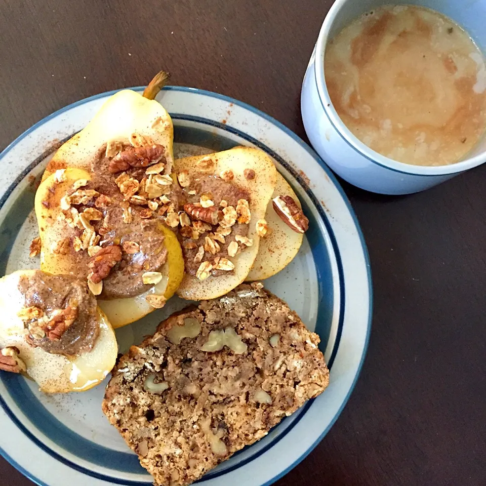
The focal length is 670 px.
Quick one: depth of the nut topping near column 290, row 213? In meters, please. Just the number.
0.380
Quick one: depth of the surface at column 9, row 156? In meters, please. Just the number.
0.380
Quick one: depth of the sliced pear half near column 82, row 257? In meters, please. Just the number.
0.365
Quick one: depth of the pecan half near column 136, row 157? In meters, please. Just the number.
0.366
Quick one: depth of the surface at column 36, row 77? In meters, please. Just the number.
0.403
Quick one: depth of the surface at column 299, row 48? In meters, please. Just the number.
0.409
